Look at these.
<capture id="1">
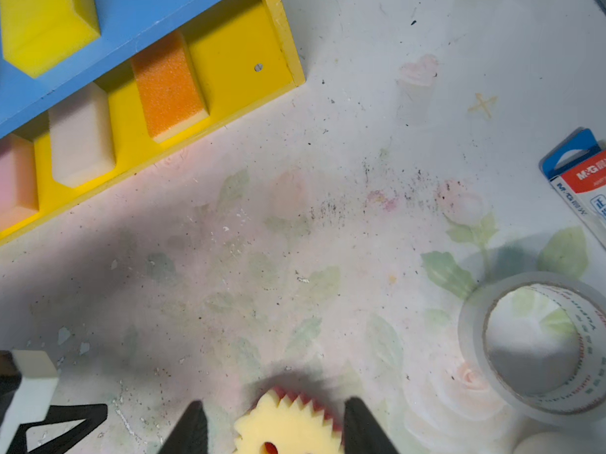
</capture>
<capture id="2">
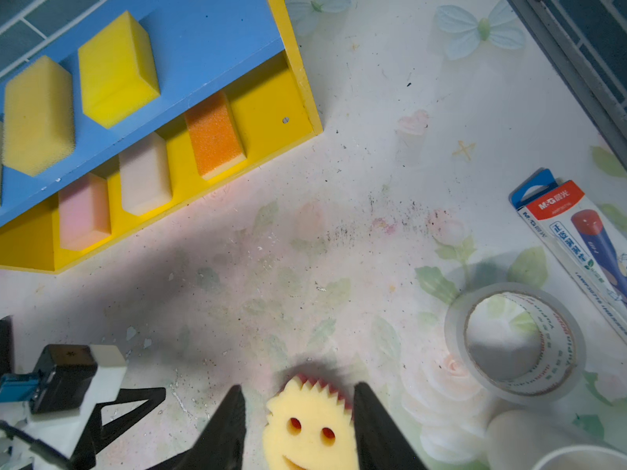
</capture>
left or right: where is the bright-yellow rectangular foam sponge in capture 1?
left

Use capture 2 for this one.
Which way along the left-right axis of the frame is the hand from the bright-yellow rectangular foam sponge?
right

